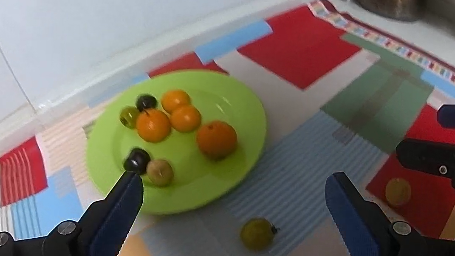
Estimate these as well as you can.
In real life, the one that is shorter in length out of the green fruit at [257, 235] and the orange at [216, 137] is the green fruit.
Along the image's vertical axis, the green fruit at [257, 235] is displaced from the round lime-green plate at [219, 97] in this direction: down.
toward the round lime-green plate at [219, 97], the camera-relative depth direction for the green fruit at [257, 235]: farther
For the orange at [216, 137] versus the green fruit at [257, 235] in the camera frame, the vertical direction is up.
